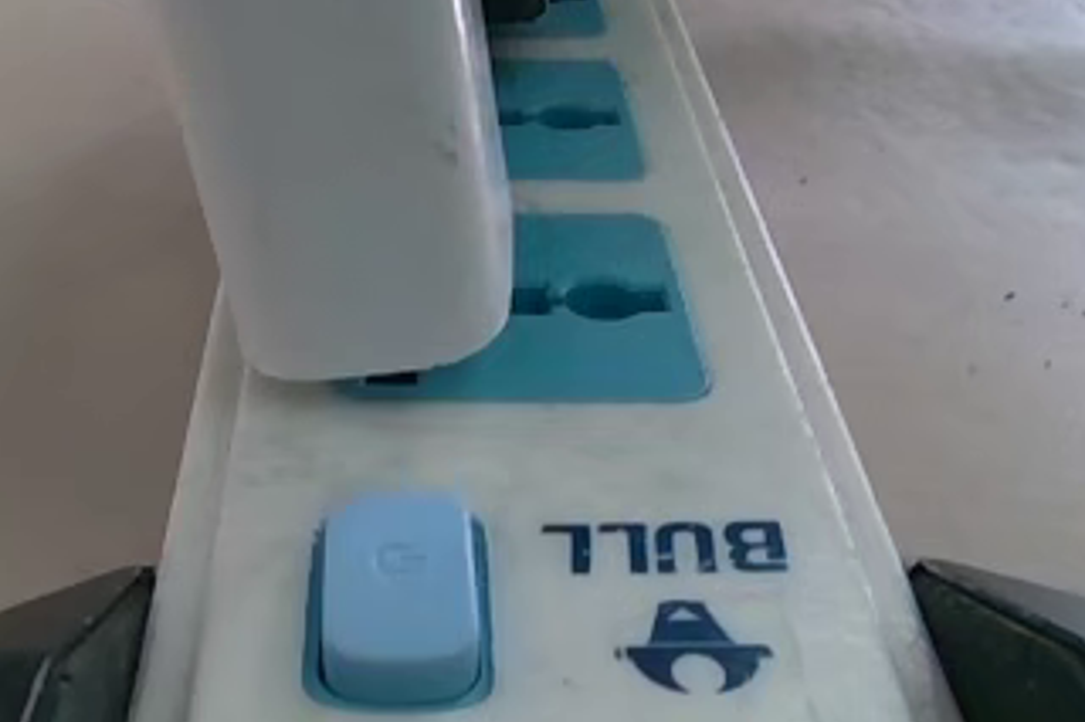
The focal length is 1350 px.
From the camera's view, the blue switch is on which side of the power strip: right or left?
left
A mislabeled point sits on the blue switch although it was supposed to mark the power strip. Is the mistake an offset to the right or left?
left
